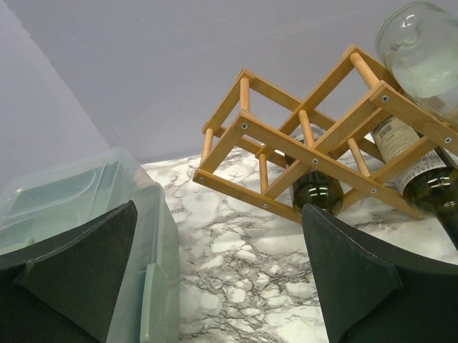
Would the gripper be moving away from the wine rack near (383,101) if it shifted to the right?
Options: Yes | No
No

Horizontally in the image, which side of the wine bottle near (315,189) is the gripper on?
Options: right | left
left

